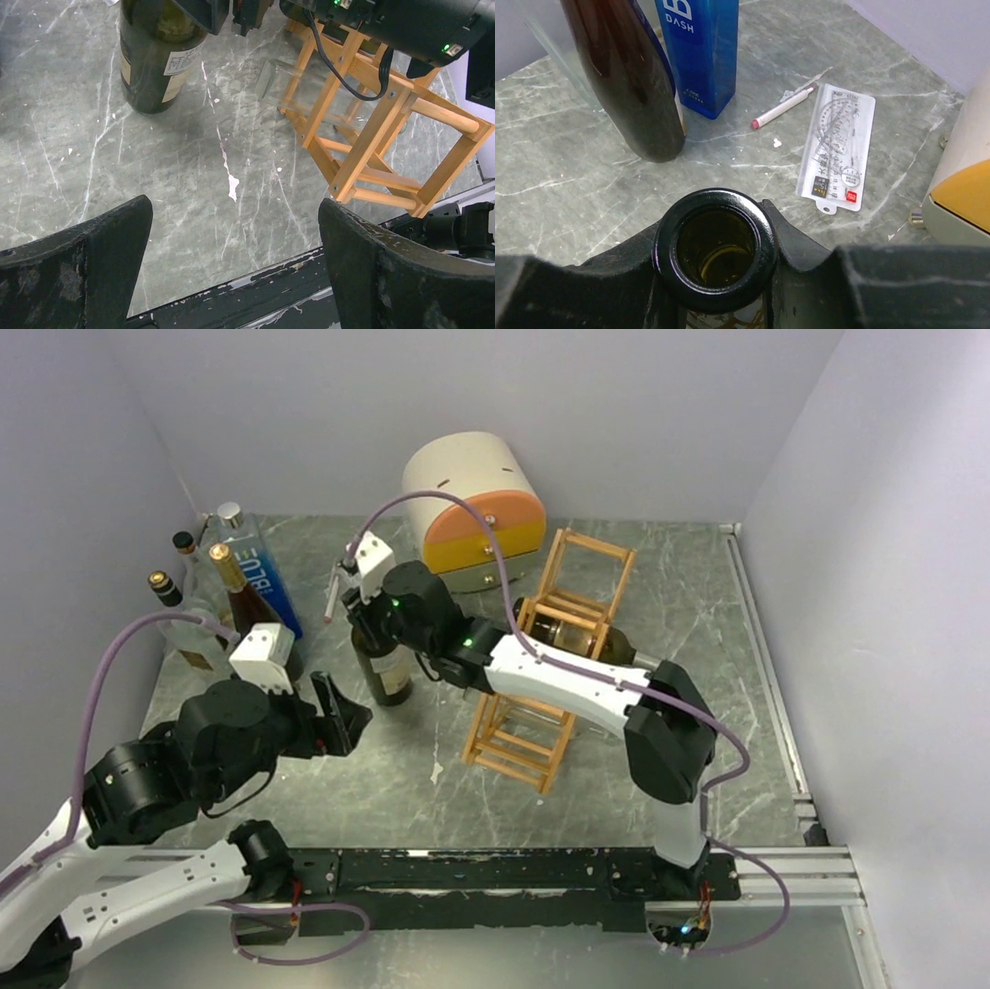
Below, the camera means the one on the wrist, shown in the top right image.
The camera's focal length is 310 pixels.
Query: From this photo, how wide is the ruler pack @ x=836, y=148? A rough figure will do.
Result: About 8cm
Query: So how far is the pen @ x=785, y=108 from the ruler pack @ x=836, y=148? A rough figure will do.
Result: About 9cm
